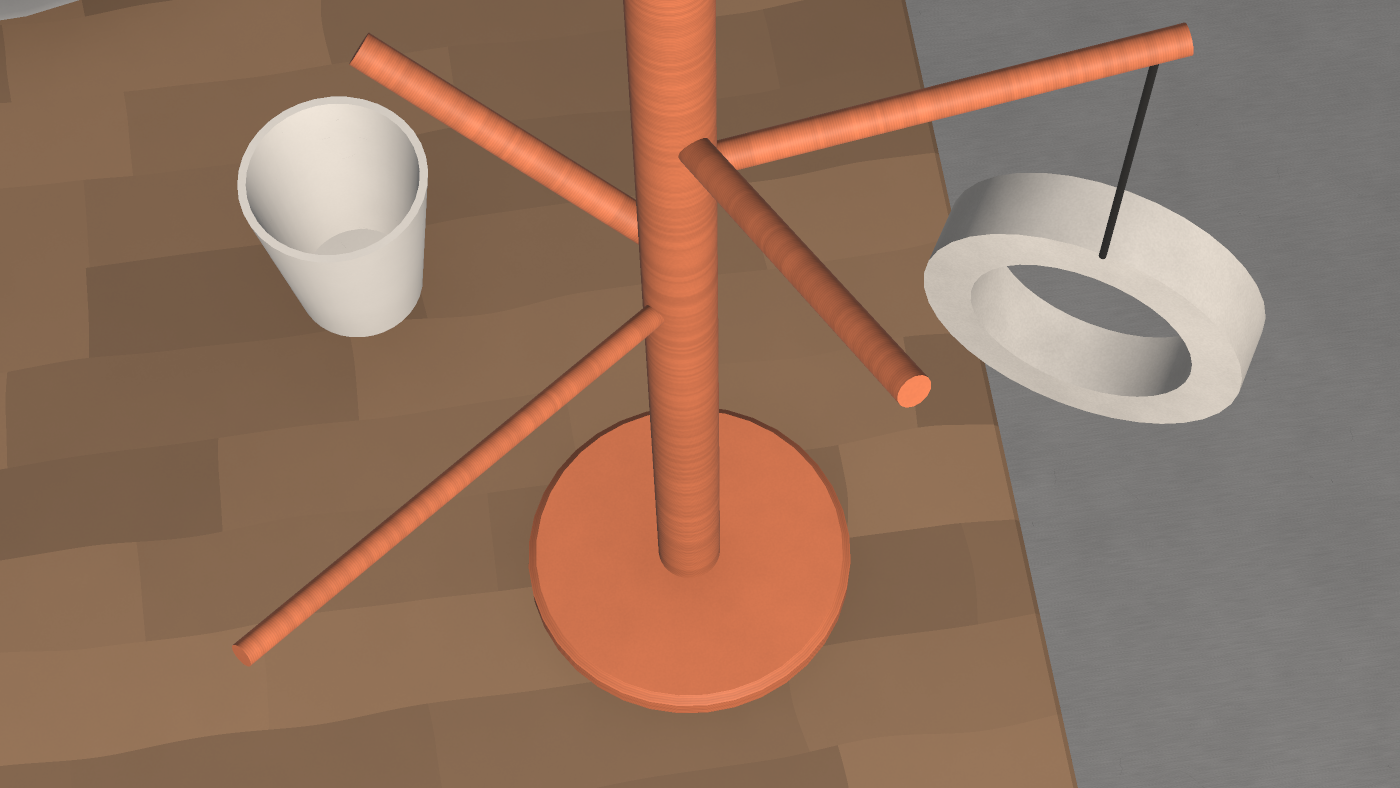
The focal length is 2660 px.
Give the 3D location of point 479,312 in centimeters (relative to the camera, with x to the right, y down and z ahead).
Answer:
(-8.5, -3.1, 102.1)

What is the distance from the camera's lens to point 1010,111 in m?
1.99

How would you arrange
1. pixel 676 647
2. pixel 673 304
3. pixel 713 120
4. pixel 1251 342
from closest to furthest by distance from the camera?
pixel 713 120, pixel 673 304, pixel 1251 342, pixel 676 647

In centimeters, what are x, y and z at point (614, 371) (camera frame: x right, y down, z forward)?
(-3.2, -0.9, 101.0)

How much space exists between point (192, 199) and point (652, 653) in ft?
0.88

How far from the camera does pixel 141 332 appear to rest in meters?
1.02

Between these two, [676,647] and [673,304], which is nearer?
[673,304]

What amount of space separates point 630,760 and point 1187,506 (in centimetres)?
98.1

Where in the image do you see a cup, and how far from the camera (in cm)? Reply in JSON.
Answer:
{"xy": [341, 206], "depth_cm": 101.9}

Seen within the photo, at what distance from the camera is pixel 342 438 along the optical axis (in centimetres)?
99.9

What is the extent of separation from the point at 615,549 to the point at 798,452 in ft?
0.25

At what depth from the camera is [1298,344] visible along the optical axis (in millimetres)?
1907

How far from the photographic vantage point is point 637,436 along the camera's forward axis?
983mm

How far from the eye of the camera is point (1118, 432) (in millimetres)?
1879

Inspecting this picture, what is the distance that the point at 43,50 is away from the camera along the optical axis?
3.521 ft

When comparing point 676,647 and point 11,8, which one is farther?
point 11,8

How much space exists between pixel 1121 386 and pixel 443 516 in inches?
10.16

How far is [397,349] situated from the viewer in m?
1.01
